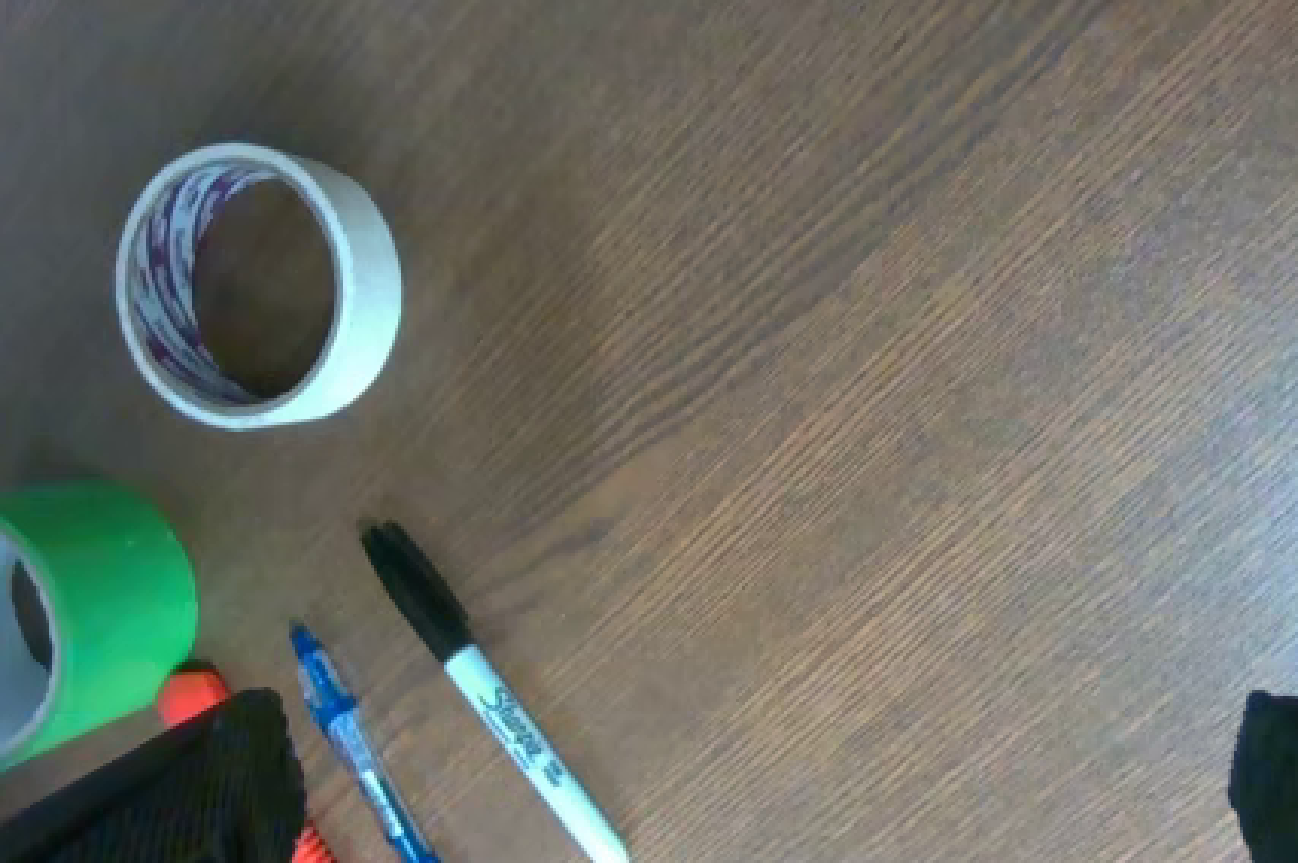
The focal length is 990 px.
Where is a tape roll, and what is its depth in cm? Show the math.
Pixel: (186, 195)
Edges: (117, 287), (399, 287)
Size in pixels = 399 - 117 = 282 px
Actual size ≈ 9.5 cm
Depth = focal length × actual size / size in pixels = 990 × 9.5 / 282 = 33.4 cm
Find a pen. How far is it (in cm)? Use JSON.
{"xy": [424, 597], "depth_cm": 32.1}
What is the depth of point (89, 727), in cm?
32.7
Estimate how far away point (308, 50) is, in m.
0.329
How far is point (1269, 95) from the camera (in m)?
0.263
